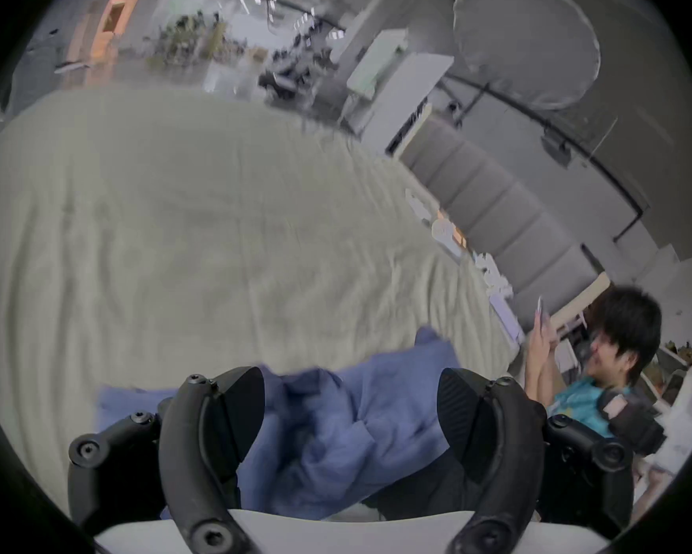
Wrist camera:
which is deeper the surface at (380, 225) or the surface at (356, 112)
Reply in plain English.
The surface at (356, 112) is further away.
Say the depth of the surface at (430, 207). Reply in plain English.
The depth is 0.867m.
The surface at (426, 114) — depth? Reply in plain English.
It's roughly 0.968m from the lens.
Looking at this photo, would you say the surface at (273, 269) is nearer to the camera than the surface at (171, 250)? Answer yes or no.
No
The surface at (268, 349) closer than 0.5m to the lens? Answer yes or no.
Yes
